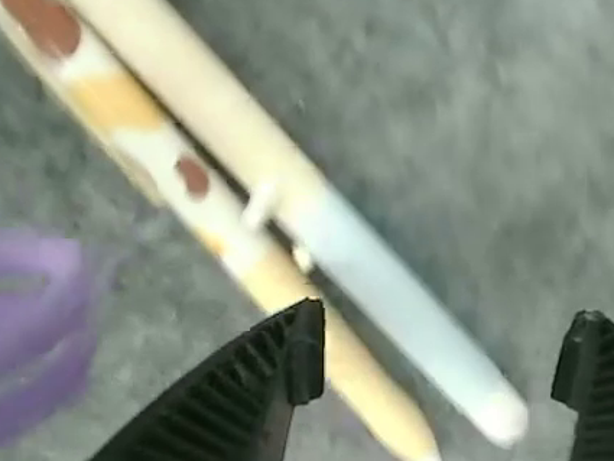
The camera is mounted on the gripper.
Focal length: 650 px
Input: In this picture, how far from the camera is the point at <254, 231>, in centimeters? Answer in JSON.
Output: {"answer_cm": 12.9}
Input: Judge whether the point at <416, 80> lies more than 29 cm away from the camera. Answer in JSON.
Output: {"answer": false}
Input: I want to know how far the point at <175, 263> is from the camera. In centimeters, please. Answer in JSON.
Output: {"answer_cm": 14.2}
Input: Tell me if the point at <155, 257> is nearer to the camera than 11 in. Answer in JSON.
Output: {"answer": true}
